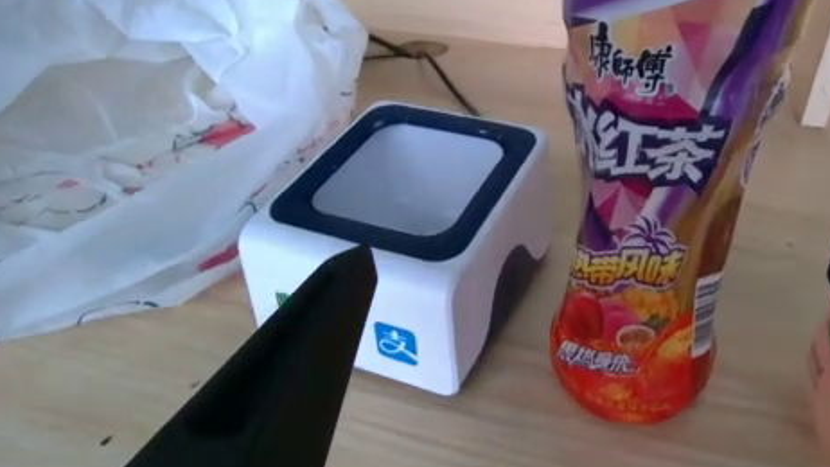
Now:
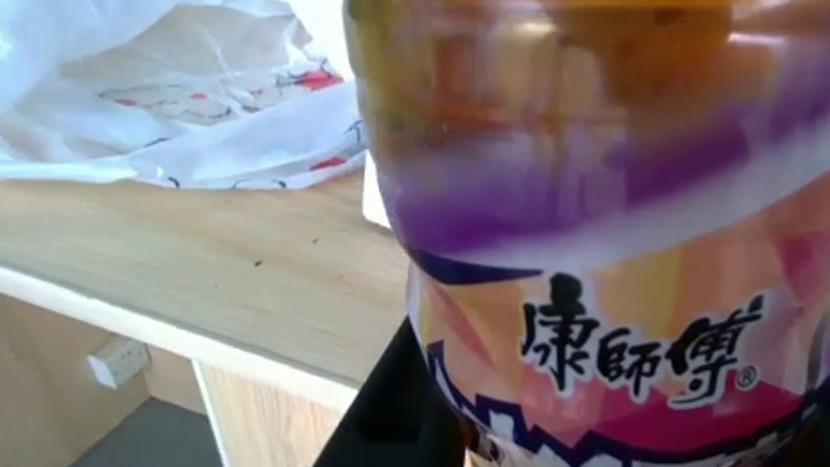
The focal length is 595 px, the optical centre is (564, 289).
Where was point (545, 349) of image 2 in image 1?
moved
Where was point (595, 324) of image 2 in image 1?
moved
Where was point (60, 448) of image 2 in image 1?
out of view
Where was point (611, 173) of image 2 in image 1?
moved
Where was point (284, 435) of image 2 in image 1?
out of view
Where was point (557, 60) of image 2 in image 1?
out of view
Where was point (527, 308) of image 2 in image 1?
moved
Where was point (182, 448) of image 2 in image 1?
out of view
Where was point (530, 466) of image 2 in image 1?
moved
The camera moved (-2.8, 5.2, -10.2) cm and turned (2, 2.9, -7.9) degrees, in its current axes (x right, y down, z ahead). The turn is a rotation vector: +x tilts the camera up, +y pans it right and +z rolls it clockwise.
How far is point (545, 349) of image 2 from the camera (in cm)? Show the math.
In image 1: it moved, so can't triangulate
Depth by eye ≈ 6.8 cm
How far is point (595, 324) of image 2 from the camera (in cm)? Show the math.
In image 1: it moved, so can't triangulate
Depth by eye ≈ 6.5 cm
